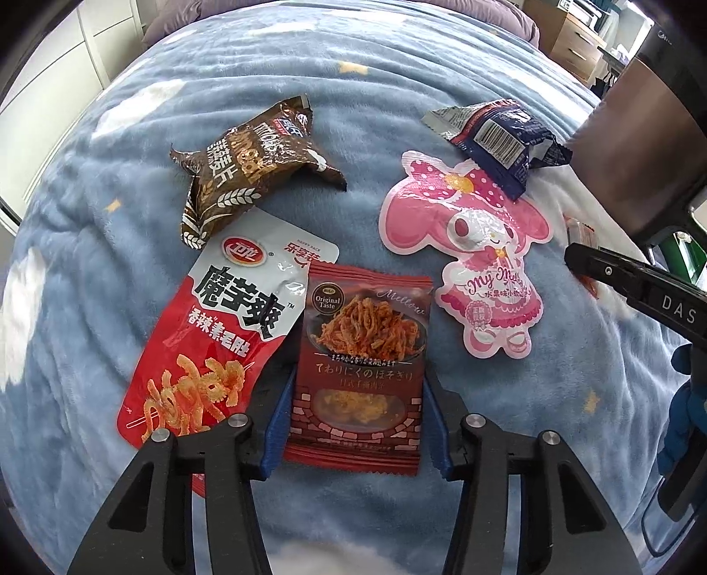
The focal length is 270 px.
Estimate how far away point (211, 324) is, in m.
0.11
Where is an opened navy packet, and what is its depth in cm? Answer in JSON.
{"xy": [499, 137], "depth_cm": 12.9}
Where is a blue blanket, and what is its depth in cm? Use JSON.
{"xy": [309, 89], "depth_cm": 15.9}
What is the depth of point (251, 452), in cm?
6.6
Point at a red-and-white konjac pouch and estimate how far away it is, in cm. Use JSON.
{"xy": [221, 336], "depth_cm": 10.5}
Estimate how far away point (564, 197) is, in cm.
15.0
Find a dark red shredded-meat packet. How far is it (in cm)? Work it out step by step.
Location: (360, 354)
Edges: (299, 361), (422, 377)
Apparent size = √((422 − 299)² + (377 − 361)²) = 124 px
True size ≈ 4.9 cm
Depth = focal length × true size / apparent size = 270 × 4.9 / 124 = 10.7 cm
